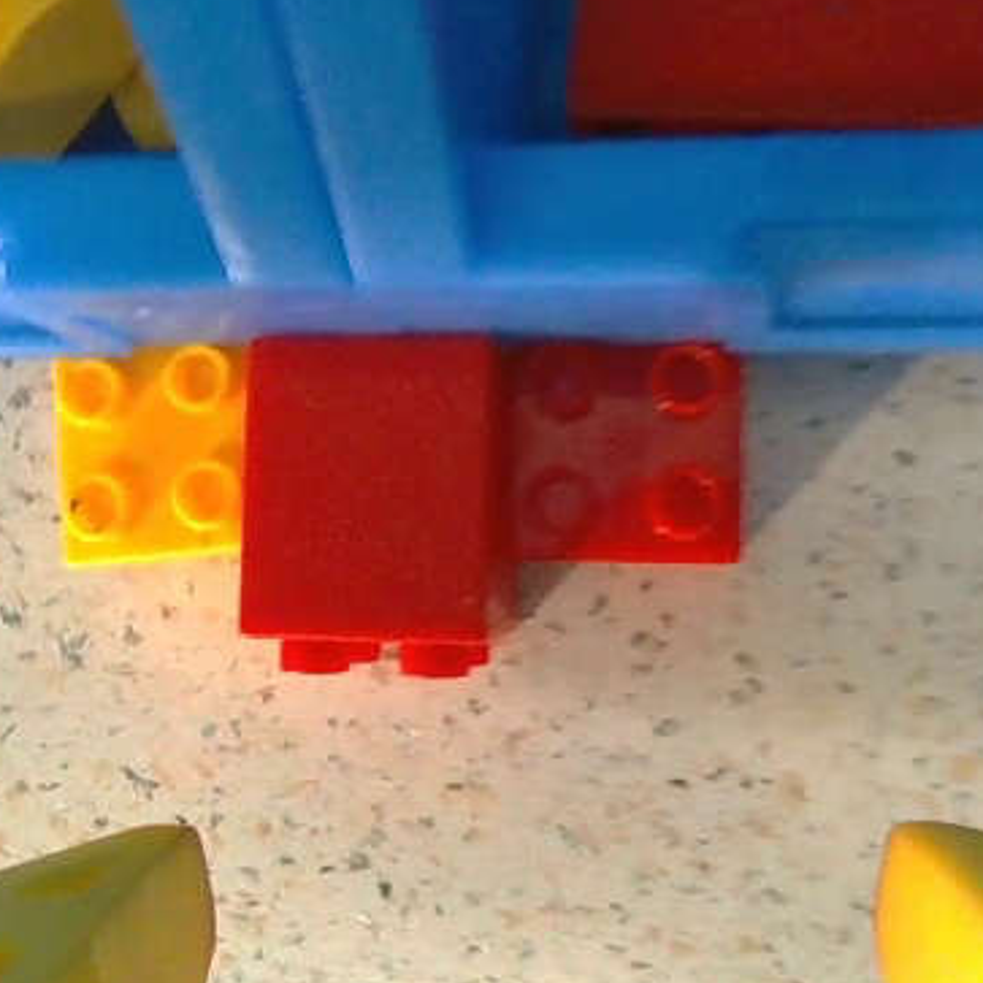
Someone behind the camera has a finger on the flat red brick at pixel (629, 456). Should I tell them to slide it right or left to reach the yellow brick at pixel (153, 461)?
Left
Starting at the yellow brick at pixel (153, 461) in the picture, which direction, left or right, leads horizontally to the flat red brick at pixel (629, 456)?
Right
